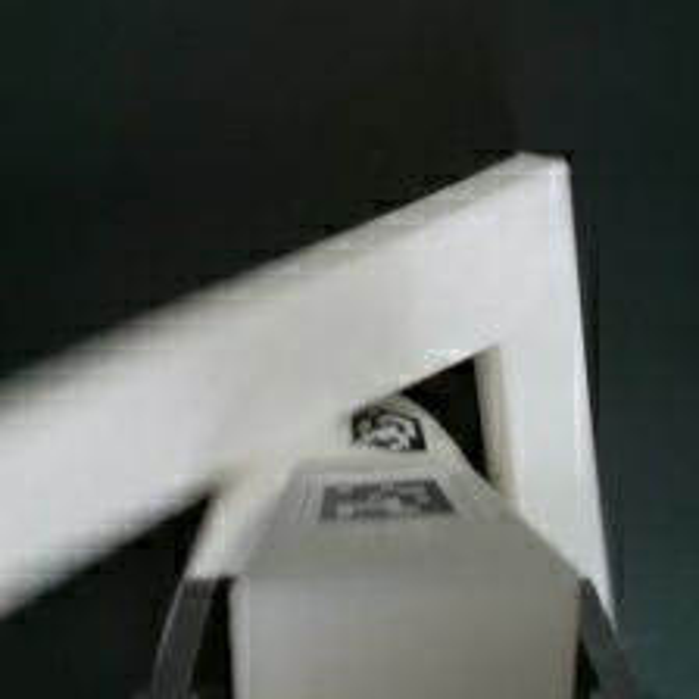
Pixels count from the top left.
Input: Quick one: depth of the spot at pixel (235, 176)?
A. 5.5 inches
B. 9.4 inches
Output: A. 5.5 inches
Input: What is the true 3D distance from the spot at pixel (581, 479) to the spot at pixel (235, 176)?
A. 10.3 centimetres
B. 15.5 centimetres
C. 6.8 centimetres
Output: A. 10.3 centimetres
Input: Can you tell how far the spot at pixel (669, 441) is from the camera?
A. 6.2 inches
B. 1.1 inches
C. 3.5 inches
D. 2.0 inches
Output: A. 6.2 inches
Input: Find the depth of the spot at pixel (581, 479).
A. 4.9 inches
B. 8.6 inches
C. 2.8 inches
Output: A. 4.9 inches
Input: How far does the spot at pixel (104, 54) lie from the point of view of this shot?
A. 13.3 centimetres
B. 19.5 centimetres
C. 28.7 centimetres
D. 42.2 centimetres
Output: A. 13.3 centimetres
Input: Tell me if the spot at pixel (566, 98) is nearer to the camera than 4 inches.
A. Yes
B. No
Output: B. No
